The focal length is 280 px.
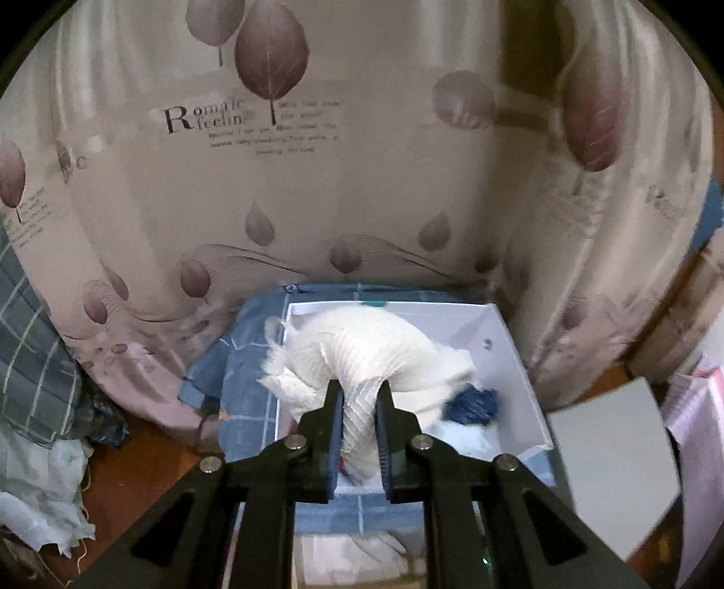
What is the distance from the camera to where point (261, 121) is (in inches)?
10.97

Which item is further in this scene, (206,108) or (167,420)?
(167,420)

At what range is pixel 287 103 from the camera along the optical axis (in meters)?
0.26

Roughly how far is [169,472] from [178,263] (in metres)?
0.70

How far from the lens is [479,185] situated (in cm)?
36.2

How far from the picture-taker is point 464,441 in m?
0.30

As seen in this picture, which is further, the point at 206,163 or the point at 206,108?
the point at 206,163

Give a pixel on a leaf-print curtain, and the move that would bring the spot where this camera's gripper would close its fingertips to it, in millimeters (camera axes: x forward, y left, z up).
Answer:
(316,181), offset (233, 58, 220)

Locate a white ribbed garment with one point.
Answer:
(362,357)

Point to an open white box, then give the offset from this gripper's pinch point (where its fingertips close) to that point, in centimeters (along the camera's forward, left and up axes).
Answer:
[511, 362], offset (19.5, -20.4, -3.2)

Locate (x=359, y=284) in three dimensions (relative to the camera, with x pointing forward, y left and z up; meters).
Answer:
(0.549, -0.005, 0.054)

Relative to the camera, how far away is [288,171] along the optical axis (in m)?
0.34

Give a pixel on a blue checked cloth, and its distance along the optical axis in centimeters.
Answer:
(253, 399), 36.7 centimeters

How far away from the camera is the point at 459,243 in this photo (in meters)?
0.46

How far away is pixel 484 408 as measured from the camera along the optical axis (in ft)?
1.03

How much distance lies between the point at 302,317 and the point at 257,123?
266mm

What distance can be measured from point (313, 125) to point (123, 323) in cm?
52.2

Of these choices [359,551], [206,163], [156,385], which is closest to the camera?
[206,163]

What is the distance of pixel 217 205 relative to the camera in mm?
372

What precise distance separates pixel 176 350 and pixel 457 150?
0.62 m

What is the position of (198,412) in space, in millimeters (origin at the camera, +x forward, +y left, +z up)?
(555, 379, -241)
